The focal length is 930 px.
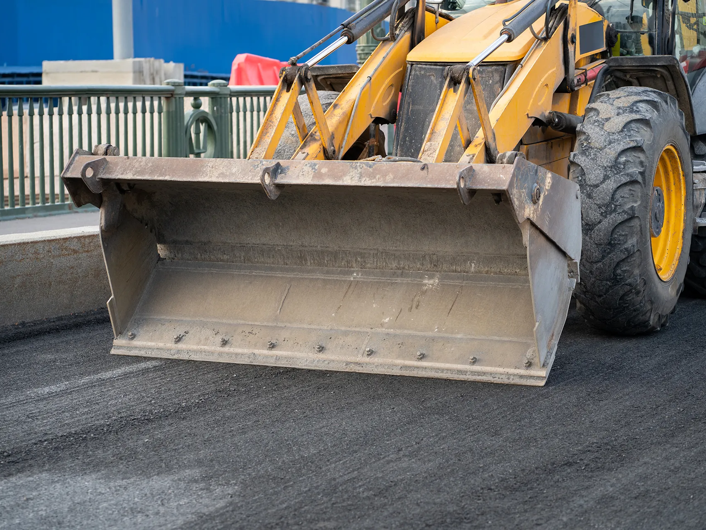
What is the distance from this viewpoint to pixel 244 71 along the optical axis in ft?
49.5

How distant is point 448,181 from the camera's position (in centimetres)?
399

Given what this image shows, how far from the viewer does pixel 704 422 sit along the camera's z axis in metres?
4.00

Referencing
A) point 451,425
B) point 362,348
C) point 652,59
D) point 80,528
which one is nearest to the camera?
point 80,528

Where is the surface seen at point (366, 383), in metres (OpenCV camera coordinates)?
(0.07, 0.58, 4.53)

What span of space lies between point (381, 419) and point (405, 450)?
1.22 ft

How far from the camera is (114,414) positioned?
13.6ft

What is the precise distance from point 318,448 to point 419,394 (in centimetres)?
81

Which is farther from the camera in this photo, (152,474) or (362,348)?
(362,348)

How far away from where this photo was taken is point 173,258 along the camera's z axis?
537 centimetres

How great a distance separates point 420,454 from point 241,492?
2.46 ft

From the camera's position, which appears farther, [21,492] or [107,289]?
[107,289]

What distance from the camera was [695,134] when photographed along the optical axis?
6071mm

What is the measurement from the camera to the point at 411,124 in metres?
5.56

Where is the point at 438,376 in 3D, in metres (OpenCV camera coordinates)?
(0.41, 0.53, 4.46)

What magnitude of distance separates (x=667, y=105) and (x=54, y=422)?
369cm

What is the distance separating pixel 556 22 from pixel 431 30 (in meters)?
0.99

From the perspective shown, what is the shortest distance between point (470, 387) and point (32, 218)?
4.55m

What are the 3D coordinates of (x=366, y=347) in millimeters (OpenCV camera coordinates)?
(67, 417, 4676)

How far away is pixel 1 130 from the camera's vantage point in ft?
23.0

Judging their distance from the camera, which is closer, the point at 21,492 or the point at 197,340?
the point at 21,492

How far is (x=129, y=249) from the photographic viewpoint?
515cm

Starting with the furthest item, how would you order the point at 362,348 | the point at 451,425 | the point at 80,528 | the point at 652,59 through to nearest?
the point at 652,59 → the point at 362,348 → the point at 451,425 → the point at 80,528
